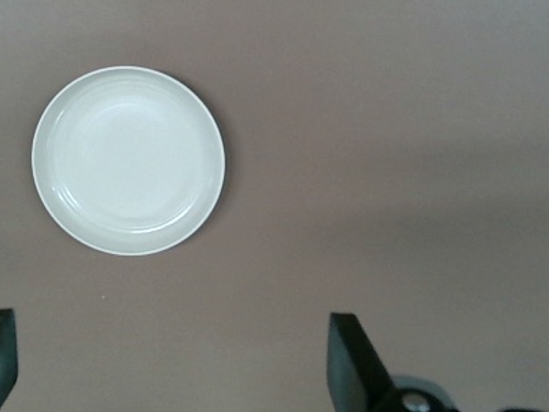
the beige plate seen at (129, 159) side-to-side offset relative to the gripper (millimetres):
left: 72
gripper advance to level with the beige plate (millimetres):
400
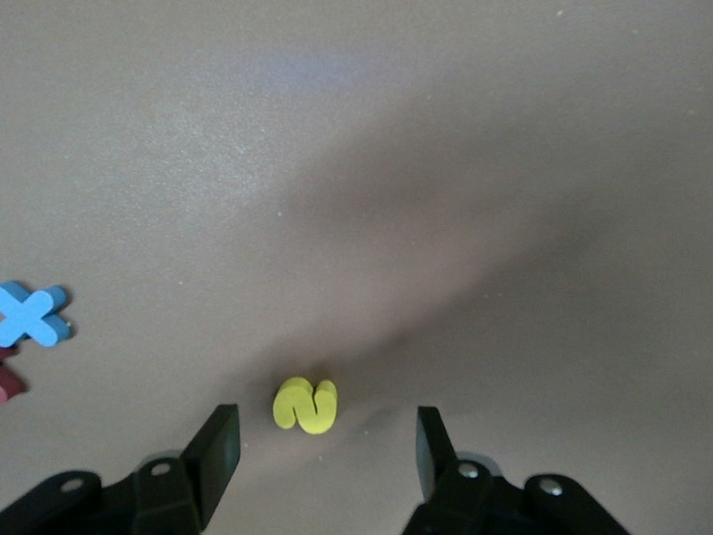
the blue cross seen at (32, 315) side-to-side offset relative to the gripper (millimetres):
left: 112
